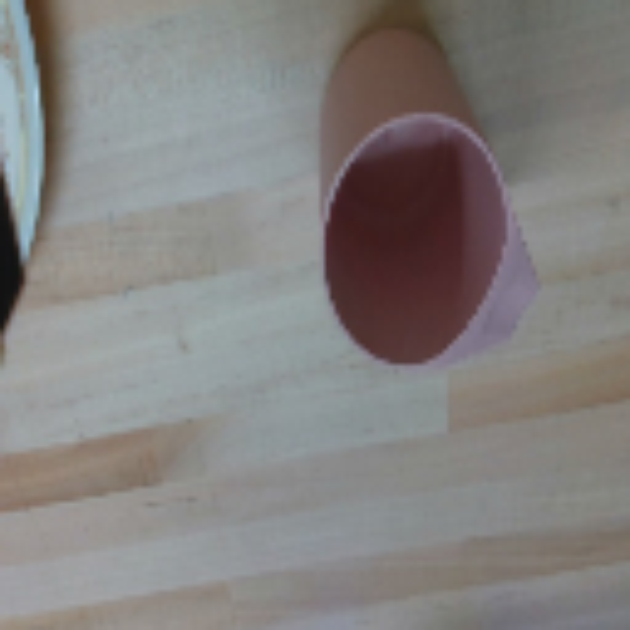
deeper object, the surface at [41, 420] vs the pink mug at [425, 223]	The surface at [41, 420]
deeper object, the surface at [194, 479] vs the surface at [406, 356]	The surface at [194, 479]
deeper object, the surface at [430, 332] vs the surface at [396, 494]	The surface at [396, 494]
